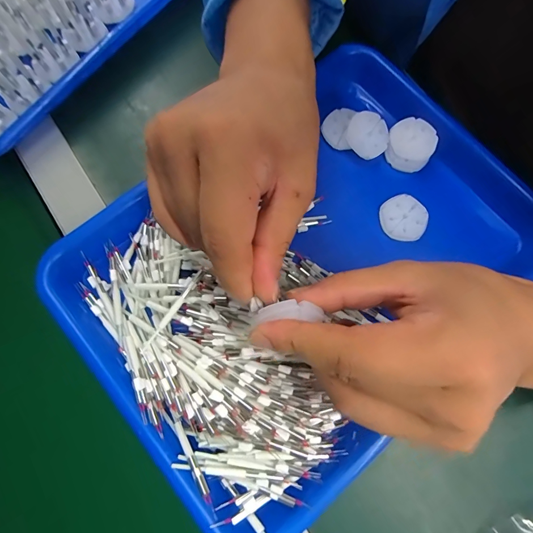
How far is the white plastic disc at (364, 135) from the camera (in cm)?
29.0
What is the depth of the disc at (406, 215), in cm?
28.0
